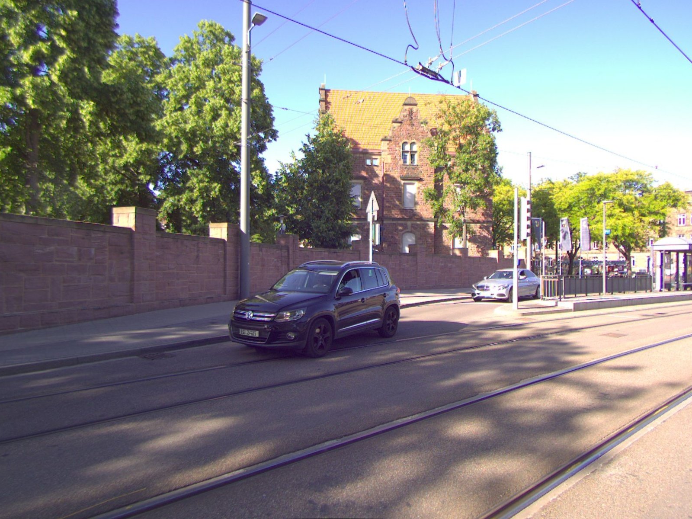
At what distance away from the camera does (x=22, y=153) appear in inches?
615

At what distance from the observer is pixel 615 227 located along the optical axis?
4557 centimetres

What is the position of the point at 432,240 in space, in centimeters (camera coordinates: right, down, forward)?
(868, -183, 4314)

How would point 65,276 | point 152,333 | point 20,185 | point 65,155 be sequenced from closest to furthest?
1. point 152,333
2. point 65,276
3. point 20,185
4. point 65,155

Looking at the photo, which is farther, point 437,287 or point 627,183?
point 627,183

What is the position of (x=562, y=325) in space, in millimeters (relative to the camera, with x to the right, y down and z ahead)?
(5661, 1647, 11239)

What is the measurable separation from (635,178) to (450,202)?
23.4m

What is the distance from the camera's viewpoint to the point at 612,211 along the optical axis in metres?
46.5

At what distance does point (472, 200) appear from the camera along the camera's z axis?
36998 millimetres

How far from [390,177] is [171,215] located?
2095 centimetres

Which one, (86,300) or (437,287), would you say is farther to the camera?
(437,287)

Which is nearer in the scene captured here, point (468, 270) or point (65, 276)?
point (65, 276)

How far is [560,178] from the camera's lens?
188 ft

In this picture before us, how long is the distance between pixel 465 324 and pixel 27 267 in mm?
10112

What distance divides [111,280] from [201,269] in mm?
3460

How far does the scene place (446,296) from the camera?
796 inches

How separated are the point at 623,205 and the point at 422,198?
28.0m

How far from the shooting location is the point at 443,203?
4343 centimetres

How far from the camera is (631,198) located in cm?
4769

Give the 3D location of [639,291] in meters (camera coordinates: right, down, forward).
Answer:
(14.18, 1.50, 20.79)

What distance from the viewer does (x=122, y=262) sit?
10.9 meters

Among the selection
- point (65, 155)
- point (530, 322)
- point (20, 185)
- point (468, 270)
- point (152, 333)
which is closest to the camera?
point (152, 333)

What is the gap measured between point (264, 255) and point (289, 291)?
10038 millimetres
